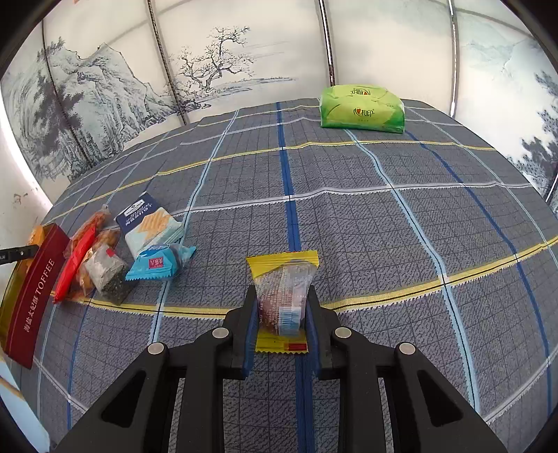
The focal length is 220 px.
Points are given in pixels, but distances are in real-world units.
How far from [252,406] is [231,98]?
715 millimetres

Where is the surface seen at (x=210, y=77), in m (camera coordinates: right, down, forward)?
(-0.213, -0.489, 0.502)

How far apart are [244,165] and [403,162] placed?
197mm

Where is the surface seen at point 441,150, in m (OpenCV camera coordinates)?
(0.238, -0.126, 0.232)

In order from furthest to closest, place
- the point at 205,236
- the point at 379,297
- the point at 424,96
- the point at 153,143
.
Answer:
the point at 424,96, the point at 153,143, the point at 205,236, the point at 379,297

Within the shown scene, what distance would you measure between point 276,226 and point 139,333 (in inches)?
5.58

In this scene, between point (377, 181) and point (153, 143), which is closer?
point (377, 181)

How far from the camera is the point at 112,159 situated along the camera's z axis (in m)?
0.496

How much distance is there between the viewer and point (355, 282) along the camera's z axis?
131mm

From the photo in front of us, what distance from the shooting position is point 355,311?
11.8cm

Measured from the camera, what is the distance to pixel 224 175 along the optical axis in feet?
0.819

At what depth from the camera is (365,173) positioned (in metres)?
0.209

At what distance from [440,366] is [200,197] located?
261 mm

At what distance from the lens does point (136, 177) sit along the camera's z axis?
1.048ft

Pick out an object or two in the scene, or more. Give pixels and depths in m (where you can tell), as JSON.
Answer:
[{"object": "light blue sweet packet", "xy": [157, 264], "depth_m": 0.129}, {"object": "yellow-ended clear packet", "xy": [282, 296]}, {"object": "grey speckled pouch", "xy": [104, 275], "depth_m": 0.135}, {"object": "green tissue pack", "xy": [362, 108], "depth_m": 0.262}]

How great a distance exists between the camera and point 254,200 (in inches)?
8.06

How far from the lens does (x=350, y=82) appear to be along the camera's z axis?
0.506 metres

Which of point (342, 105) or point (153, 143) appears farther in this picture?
point (153, 143)
